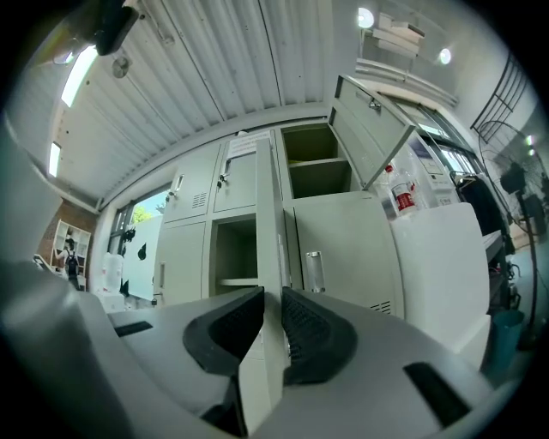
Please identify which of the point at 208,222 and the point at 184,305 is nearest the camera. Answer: the point at 184,305
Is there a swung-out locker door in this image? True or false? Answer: true
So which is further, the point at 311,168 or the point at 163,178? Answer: the point at 163,178
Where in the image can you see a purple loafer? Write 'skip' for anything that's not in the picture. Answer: skip
